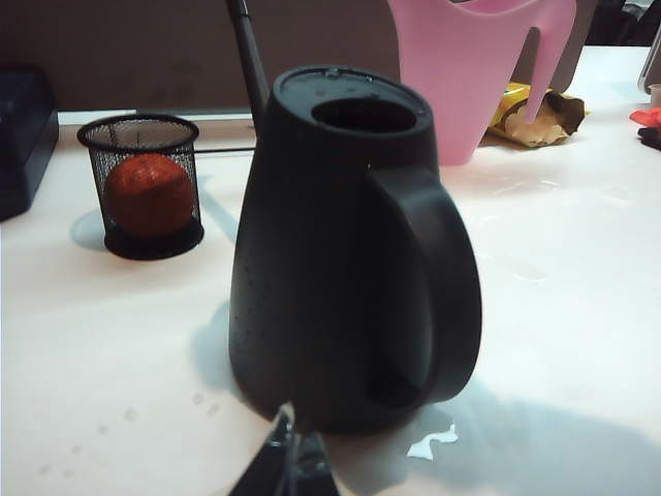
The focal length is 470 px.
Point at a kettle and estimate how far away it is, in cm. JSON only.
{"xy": [351, 249], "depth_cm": 21.2}
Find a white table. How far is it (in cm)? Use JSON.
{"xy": [558, 311], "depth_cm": 37.7}
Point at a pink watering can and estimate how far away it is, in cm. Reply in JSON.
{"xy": [485, 72], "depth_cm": 55.5}
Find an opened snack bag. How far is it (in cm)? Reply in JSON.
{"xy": [538, 131], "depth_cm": 73.2}
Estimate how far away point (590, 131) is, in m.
0.811
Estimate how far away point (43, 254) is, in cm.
39.6
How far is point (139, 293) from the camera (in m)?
0.361
